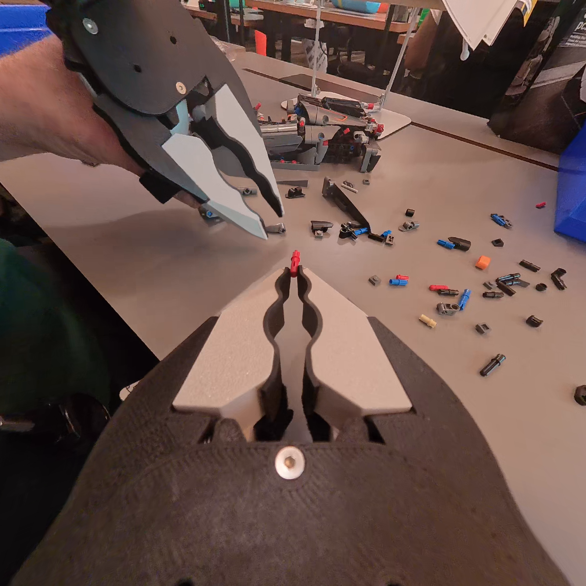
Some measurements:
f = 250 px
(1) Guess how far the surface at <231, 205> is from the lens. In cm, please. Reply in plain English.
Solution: The distance between the lens and the surface at <231, 205> is 19 cm.
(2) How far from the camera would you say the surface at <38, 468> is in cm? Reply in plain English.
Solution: The camera's distance to the surface at <38, 468> comes out to 12 cm.
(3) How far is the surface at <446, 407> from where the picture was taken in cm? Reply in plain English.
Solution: The surface at <446, 407> appears at a camera distance of 6 cm.
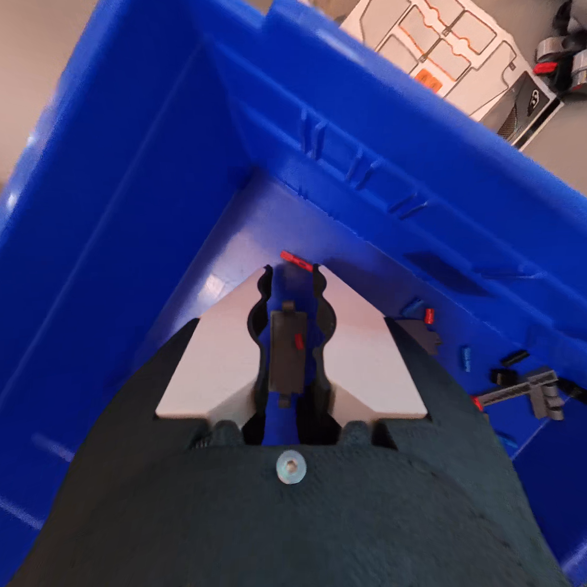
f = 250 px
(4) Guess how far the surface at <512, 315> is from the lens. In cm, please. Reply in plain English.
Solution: The distance between the lens and the surface at <512, 315> is 13 cm.
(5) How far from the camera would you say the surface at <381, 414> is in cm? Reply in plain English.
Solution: The camera's distance to the surface at <381, 414> comes out to 6 cm.
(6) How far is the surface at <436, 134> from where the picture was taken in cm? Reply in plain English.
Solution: The surface at <436, 134> appears at a camera distance of 6 cm.
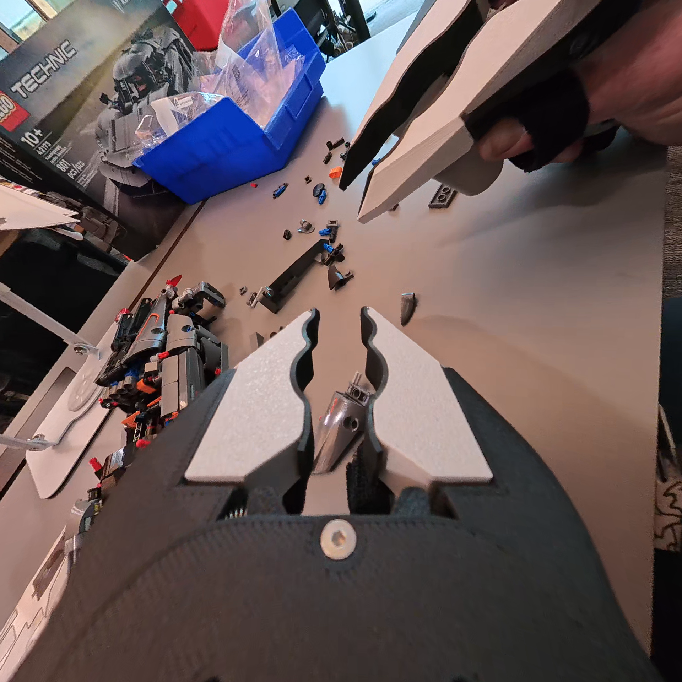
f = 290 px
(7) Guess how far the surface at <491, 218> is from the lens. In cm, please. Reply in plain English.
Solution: The distance between the lens and the surface at <491, 218> is 20 cm.
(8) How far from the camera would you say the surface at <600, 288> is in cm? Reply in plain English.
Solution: The camera's distance to the surface at <600, 288> comes out to 14 cm.
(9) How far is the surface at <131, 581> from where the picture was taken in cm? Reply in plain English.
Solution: The surface at <131, 581> appears at a camera distance of 4 cm.
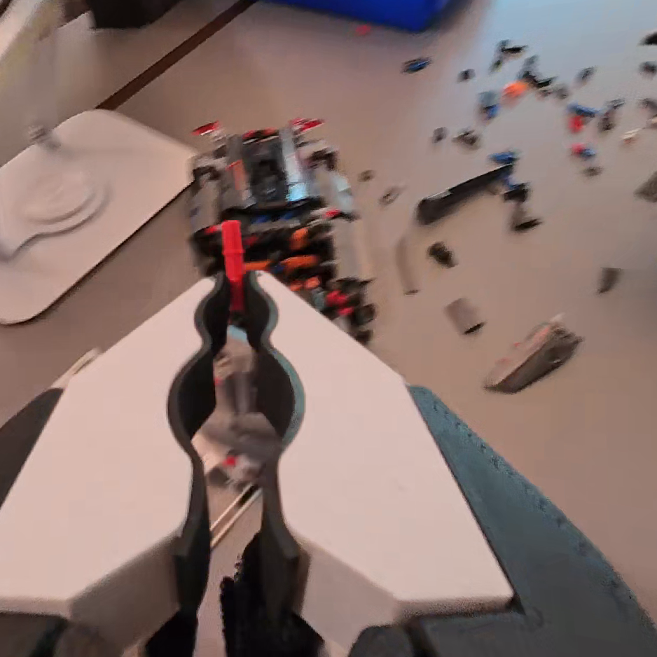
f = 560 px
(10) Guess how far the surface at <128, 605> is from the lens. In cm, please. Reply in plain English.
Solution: The distance between the lens and the surface at <128, 605> is 6 cm.
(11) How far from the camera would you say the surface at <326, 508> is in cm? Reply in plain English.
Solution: The camera's distance to the surface at <326, 508> comes out to 7 cm.
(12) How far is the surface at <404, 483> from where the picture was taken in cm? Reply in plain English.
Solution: The surface at <404, 483> appears at a camera distance of 8 cm.
